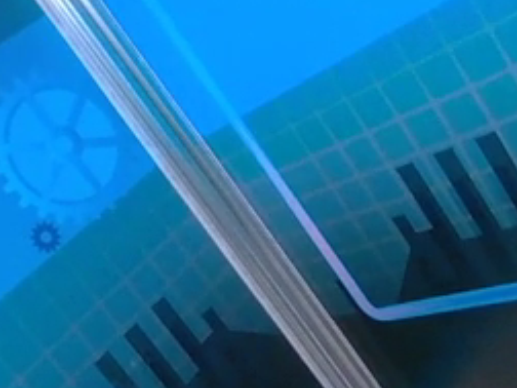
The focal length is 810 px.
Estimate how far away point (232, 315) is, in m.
0.883
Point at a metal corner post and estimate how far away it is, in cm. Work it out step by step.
Position in the image: (91, 44)
Edge pixels: (122, 113), (161, 84)
Size in the image = √((161 − 122)² + (113 − 84)²) = 49 px
Physical size ≈ 5.1 cm
Depth = focal length × physical size / size in the image = 810 × 5.1 / 49 = 84.3 cm
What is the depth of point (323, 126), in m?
0.740
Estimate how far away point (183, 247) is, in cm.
86.2
